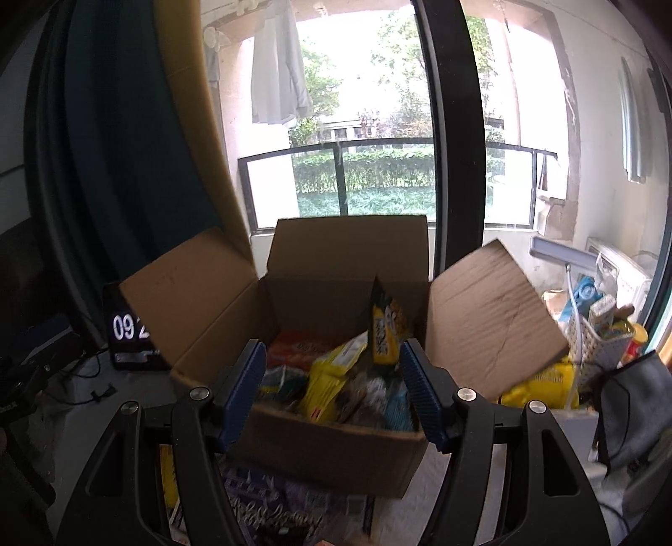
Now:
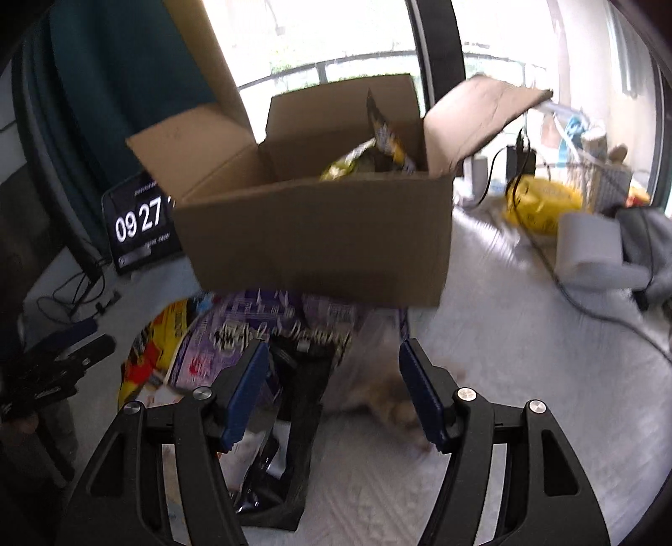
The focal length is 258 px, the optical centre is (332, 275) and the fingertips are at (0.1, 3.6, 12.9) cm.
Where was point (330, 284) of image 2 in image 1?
[311, 476]
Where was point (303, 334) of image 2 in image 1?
[284, 515]
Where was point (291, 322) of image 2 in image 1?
[275, 504]
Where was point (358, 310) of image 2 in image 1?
[331, 496]
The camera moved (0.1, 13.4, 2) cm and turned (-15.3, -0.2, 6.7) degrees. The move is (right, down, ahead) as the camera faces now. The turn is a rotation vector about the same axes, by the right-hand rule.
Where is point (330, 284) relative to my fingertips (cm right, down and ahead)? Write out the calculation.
Same point in image 1: (311, 476)
Lens distortion: too large to triangulate
Depth by eye: about 22.5 cm
Right of the camera = (x - centre x) * depth / focal length = (330 - 332) * 22.5 / 258 = -0.2 cm
Down from the camera = (y - centre y) * depth / focal length = (284 - 275) * 22.5 / 258 = 0.8 cm
From the fingertips = (right, down, depth) - fingertips = (-0.2, 0.8, 22.5) - (0.1, 3.6, 12.9) = (-0.3, -2.8, 9.6) cm
Between the fingers? no
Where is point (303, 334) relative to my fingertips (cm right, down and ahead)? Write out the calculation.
Same point in image 1: (284, 515)
Lens distortion: too large to triangulate
Depth by eye: about 19.2 cm
Right of the camera = (x - centre x) * depth / focal length = (303 - 332) * 19.2 / 258 = -2.2 cm
Down from the camera = (y - centre y) * depth / focal length = (334 - 275) * 19.2 / 258 = 4.4 cm
From the fingertips = (right, down, depth) - fingertips = (-2.2, 4.4, 19.2) - (0.1, 3.6, 12.9) = (-2.3, 0.8, 6.3) cm
Between the fingers? no
